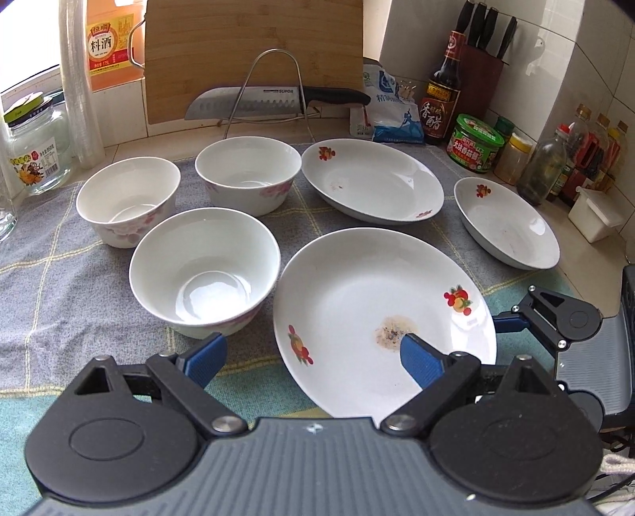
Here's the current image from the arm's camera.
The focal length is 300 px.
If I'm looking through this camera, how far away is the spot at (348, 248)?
10.2 inches
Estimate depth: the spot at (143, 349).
7.6 inches
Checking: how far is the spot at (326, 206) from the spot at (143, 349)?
9.5 inches
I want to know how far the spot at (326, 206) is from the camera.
13.1 inches
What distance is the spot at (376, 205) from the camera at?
13.5 inches
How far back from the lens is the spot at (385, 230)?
10.5 inches
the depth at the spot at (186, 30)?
11.1 inches
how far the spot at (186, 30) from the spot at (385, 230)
15.0 inches
